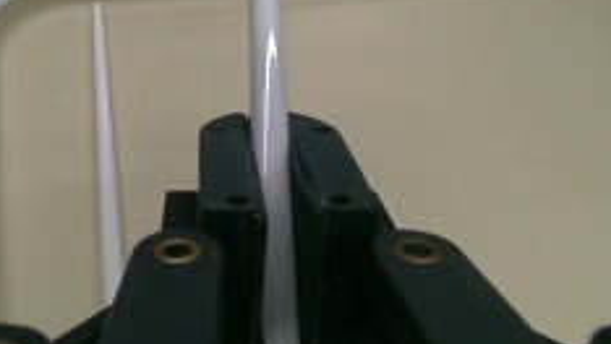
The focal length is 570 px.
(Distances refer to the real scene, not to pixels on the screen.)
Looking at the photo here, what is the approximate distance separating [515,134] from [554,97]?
33 mm

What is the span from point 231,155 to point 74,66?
0.451ft

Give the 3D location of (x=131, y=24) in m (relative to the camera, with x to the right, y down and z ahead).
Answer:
(-0.071, -0.061, 0.222)

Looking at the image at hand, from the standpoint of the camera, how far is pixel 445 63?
0.247 metres

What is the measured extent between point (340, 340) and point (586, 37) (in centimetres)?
25.0

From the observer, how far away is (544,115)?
23.9 centimetres

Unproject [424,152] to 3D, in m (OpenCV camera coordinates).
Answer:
(0.041, -0.007, 0.212)

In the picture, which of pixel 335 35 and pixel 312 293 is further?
pixel 335 35

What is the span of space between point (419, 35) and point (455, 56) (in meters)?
0.018

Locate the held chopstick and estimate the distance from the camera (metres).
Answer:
(267, 63), 0.106 metres

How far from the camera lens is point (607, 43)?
0.926 ft

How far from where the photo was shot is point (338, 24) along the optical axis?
0.250 meters

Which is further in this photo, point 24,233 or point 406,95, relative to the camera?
point 406,95

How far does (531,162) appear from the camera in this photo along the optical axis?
0.723ft

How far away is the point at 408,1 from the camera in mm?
272

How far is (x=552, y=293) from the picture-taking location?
186 millimetres

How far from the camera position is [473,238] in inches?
7.58

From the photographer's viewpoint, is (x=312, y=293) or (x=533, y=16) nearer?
(x=312, y=293)
